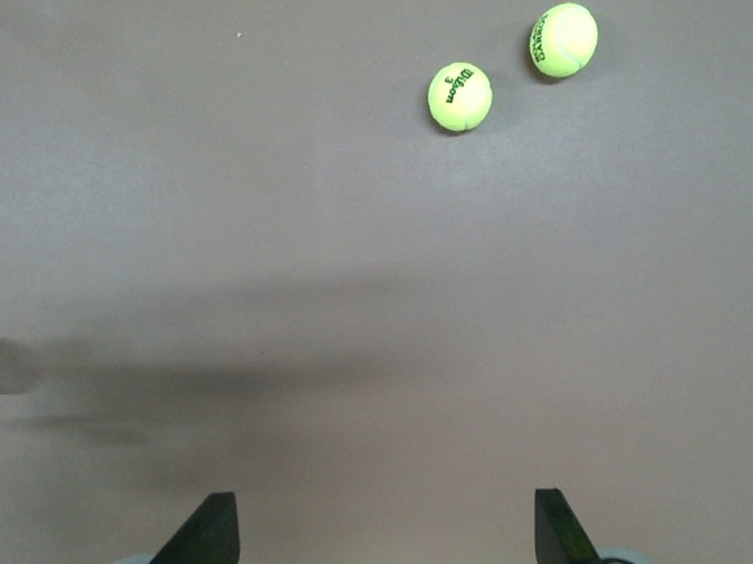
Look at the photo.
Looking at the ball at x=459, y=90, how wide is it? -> 0.07 metres
